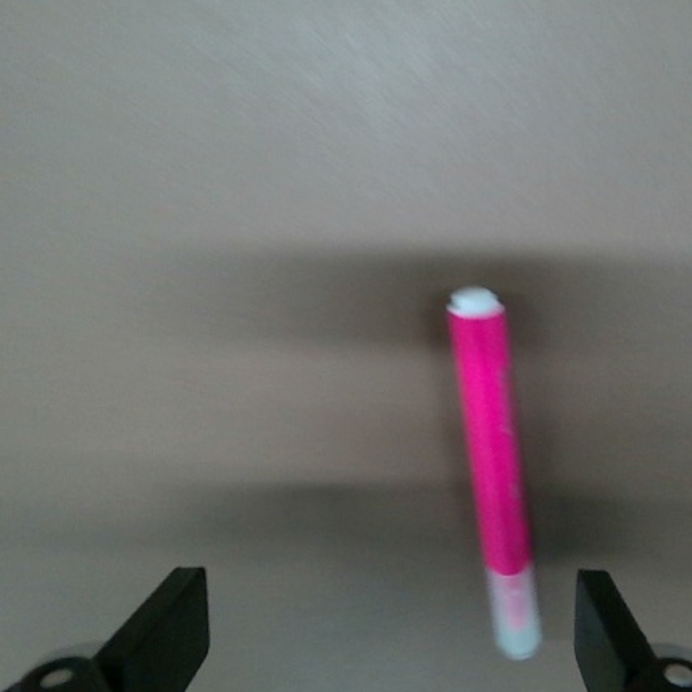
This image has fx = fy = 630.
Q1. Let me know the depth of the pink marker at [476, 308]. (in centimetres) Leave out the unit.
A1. 19.0

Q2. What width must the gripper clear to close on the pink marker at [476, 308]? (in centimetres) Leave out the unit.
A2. 1.5

